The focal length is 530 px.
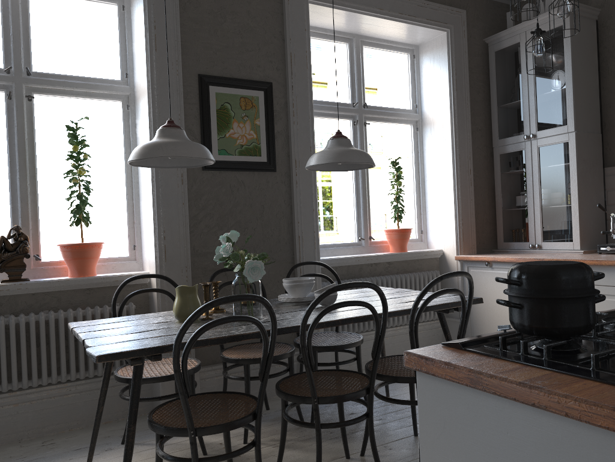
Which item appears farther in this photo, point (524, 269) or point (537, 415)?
point (524, 269)

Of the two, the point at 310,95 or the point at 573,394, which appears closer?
the point at 573,394

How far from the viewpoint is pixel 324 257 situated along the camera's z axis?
168 inches

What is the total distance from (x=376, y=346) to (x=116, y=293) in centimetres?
155

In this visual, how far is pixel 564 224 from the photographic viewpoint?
4.17 m

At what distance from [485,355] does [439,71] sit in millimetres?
3965

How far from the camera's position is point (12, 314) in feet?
9.82

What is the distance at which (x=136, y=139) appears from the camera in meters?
3.56

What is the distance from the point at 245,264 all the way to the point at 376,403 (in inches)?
63.1

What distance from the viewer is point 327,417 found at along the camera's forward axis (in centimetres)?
319

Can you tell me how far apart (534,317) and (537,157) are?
359 centimetres

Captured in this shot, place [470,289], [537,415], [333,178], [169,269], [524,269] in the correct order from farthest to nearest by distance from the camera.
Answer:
[333,178] → [169,269] → [470,289] → [524,269] → [537,415]

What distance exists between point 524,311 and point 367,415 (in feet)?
4.43

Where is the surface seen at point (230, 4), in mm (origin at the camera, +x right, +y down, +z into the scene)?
(-663, -1505, 3541)

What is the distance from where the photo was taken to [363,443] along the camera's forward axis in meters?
2.63

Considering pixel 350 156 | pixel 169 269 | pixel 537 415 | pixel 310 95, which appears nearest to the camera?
pixel 537 415

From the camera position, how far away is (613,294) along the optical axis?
3371 mm

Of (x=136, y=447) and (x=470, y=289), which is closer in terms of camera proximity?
(x=470, y=289)

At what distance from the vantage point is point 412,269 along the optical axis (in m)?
4.58

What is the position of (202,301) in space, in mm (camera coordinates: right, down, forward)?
(-817, 447, 3400)

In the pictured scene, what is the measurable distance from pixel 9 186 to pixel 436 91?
3.36m

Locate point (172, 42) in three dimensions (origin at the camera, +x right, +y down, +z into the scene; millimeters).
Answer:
(-981, -1171, 3307)

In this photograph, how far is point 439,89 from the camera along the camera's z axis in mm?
4651
